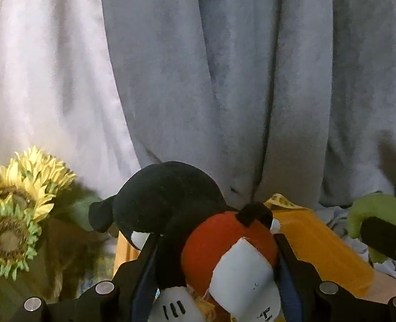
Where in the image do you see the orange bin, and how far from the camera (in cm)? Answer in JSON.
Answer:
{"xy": [327, 249], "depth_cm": 30.7}

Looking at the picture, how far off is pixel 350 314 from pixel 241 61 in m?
0.338

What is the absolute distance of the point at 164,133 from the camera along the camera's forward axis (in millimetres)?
371

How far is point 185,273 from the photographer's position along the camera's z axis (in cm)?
10.1

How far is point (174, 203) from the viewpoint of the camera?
5.12 inches

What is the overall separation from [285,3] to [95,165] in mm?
383

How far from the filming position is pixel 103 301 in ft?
0.222

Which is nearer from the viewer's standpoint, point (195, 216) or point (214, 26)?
point (195, 216)

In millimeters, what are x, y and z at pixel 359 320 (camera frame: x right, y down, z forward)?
(49, 49, 56)

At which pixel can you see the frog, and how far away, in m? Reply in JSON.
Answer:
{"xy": [386, 216], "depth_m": 0.133}

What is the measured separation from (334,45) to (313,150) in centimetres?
20.4

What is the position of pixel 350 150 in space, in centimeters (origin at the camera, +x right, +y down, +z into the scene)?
(28.0, -2.3, 41.5)

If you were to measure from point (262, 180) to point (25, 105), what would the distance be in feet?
1.340

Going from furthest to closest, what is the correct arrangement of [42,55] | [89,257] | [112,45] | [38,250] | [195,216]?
[89,257]
[112,45]
[42,55]
[38,250]
[195,216]

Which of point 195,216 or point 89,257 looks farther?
point 89,257

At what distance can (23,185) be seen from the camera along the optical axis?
0.257 m

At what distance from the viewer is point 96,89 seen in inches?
15.47

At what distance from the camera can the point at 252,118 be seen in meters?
0.382

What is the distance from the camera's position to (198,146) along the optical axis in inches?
14.66
